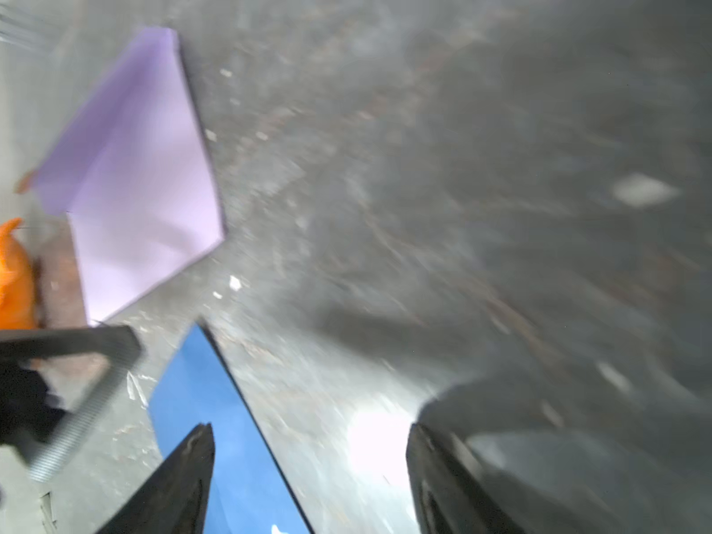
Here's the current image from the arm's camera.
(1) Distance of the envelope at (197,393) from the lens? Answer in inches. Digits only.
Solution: 6
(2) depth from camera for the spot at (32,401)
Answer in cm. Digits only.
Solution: 11
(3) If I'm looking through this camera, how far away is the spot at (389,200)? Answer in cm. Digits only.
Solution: 10
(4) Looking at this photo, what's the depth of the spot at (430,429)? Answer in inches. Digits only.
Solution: 4
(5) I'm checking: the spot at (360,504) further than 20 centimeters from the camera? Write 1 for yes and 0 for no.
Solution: 0
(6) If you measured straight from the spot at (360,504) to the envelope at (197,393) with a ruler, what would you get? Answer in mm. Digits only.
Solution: 107
